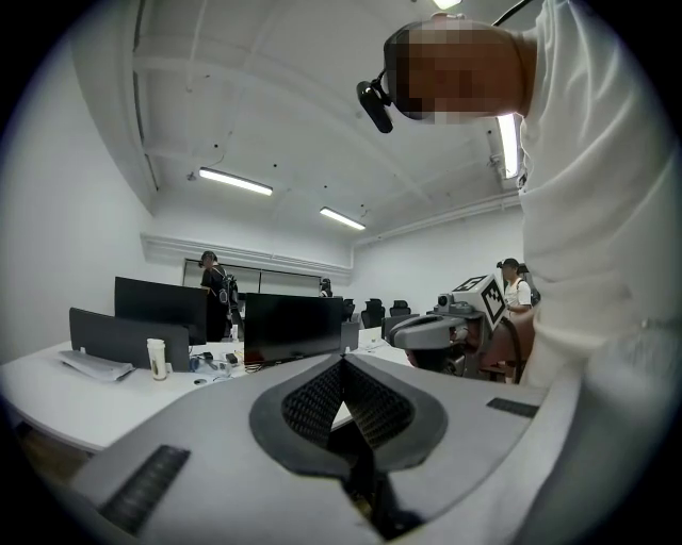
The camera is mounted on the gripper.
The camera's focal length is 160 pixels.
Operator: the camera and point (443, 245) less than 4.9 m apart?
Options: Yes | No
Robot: Yes
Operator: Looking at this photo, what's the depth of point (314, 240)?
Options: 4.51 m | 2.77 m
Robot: 4.51 m
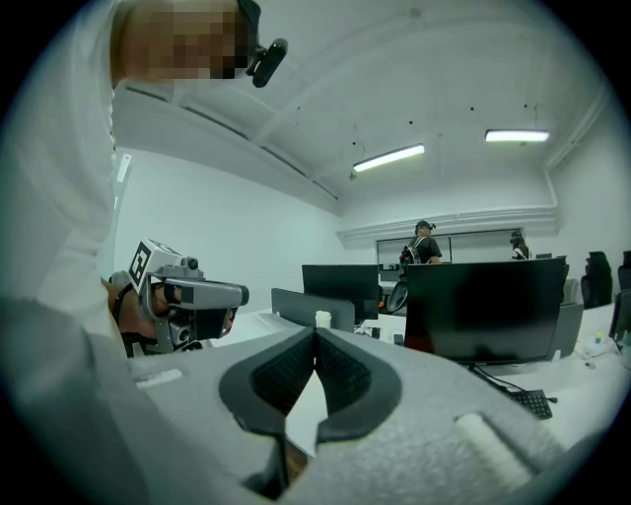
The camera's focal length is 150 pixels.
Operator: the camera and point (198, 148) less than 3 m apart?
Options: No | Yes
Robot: Yes
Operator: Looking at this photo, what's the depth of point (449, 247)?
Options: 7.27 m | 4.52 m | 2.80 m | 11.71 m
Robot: 2.80 m
